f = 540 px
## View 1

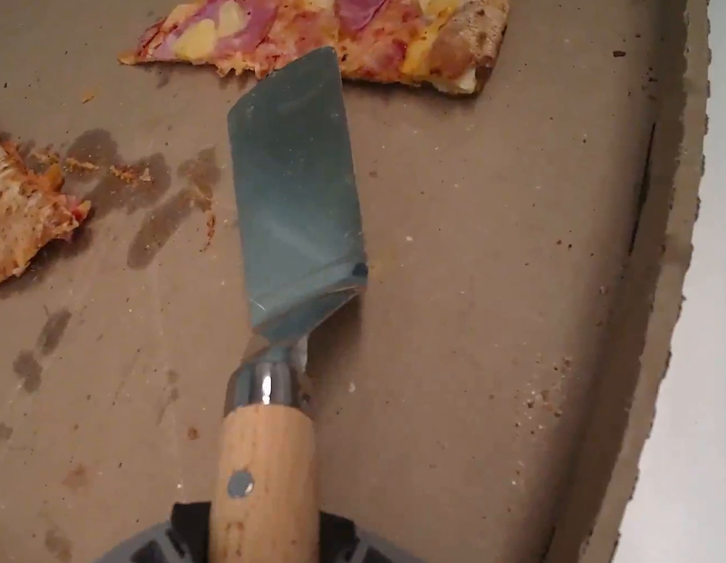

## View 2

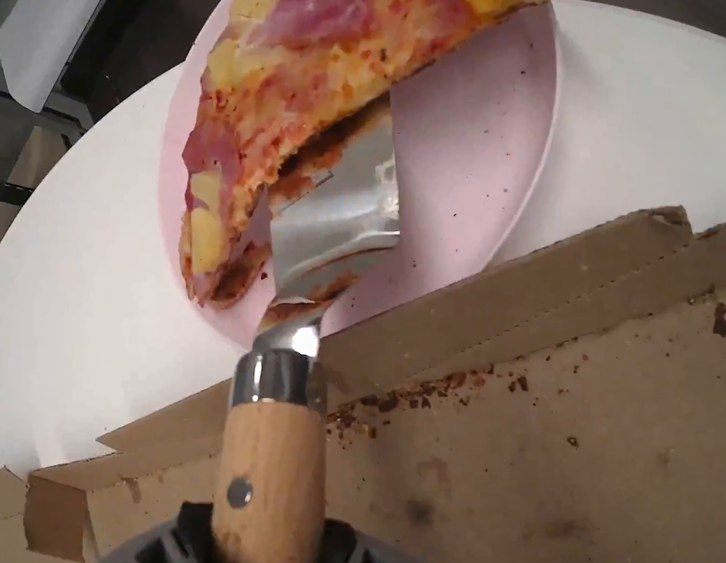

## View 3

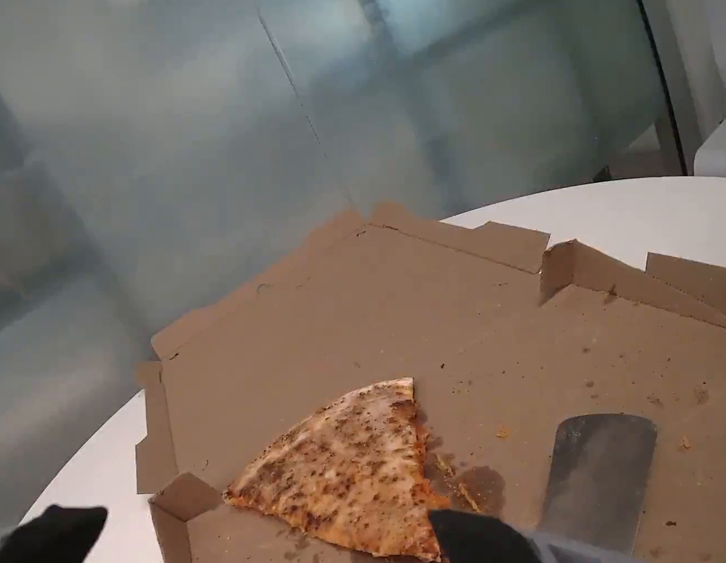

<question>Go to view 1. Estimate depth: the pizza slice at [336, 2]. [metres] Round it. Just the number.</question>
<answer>0.25</answer>
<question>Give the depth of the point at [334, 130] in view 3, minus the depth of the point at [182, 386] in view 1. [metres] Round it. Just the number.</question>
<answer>0.87</answer>
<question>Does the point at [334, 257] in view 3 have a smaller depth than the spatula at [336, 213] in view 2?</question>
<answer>No</answer>
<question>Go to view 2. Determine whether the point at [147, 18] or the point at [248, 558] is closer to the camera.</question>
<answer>point at [248, 558]</answer>
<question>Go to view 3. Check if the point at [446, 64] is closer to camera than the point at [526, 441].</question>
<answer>No</answer>
